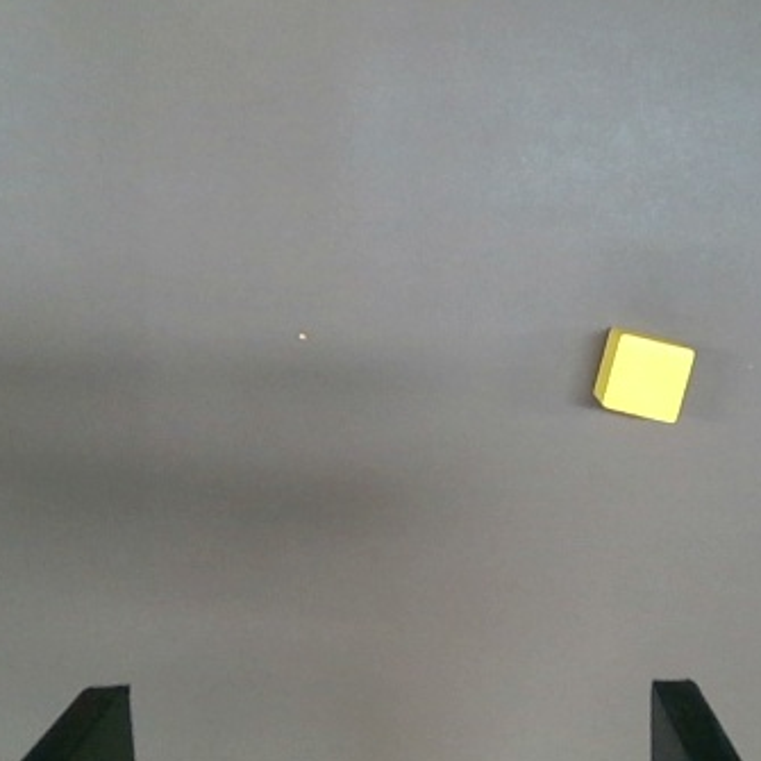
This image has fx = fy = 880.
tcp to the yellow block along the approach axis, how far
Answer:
0.401m
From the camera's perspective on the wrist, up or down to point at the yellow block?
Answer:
up
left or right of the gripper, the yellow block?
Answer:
right
